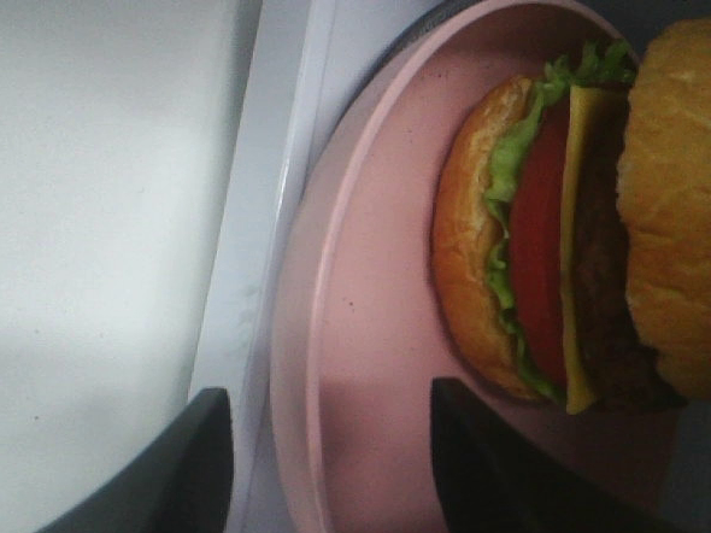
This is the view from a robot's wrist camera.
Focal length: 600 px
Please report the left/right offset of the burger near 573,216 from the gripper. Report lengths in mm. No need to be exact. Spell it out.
sixty millimetres right
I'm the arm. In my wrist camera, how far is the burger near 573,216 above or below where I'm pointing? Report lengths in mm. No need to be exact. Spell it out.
thirty-five millimetres up
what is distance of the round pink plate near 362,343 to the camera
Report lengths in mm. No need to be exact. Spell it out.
one hundred seventy-five millimetres
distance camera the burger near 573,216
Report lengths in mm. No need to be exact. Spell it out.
one hundred fifty-six millimetres
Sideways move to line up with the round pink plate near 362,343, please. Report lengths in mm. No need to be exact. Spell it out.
seven millimetres right
